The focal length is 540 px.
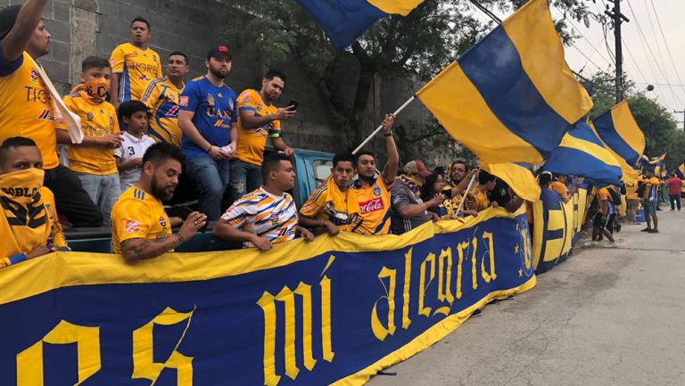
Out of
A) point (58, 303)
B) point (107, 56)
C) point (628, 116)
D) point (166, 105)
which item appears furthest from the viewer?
point (628, 116)

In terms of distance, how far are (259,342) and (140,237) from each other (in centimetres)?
107

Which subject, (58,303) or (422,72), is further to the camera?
(422,72)

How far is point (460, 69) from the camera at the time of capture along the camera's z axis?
5266mm

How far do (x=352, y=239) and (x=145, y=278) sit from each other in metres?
1.90

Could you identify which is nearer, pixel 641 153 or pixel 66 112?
pixel 66 112

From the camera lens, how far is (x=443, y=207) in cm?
691

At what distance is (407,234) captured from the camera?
502 centimetres

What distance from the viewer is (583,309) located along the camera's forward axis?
21.3 ft

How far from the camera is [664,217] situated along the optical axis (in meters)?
22.6

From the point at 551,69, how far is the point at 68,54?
22.7ft

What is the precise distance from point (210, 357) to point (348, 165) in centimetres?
218

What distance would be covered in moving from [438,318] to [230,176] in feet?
8.40

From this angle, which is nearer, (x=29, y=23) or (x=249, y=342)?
(x=29, y=23)

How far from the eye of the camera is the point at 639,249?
482 inches

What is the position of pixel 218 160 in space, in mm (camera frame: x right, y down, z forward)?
(-1068, -278, 4648)

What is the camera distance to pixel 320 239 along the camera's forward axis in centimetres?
395

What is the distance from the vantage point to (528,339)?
17.4 ft

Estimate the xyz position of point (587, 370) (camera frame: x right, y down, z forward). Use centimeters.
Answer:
(201, 145, 441)

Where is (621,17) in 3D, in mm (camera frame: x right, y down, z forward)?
(12915, -8141, 24906)

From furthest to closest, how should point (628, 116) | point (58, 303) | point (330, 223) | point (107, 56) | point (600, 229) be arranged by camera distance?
point (600, 229)
point (628, 116)
point (107, 56)
point (330, 223)
point (58, 303)

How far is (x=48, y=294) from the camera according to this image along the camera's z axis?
7.57ft

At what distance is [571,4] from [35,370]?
16.2m
